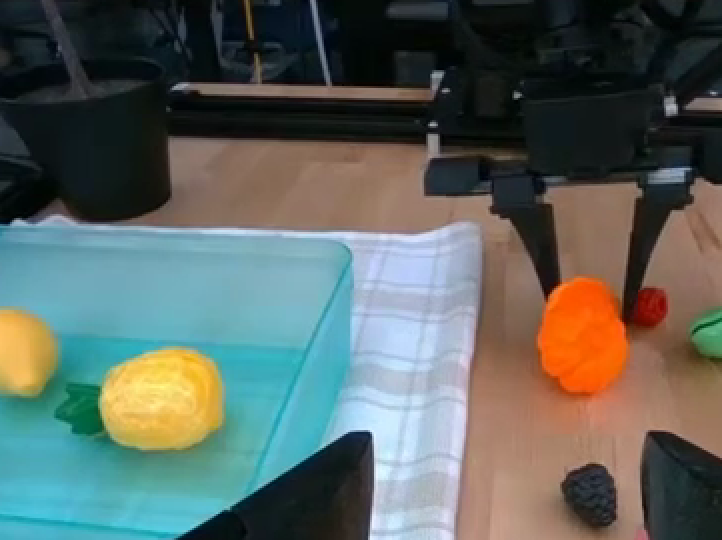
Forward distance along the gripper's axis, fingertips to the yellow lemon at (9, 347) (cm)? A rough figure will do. 20 cm.
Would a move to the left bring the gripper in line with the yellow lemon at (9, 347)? Yes.
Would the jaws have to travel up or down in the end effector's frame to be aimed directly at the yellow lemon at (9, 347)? Down.
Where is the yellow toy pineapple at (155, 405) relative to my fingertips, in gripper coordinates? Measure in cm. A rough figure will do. 14 cm to the left, 6 cm down, 16 cm forward.
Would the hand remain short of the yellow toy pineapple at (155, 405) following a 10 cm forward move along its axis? Yes.
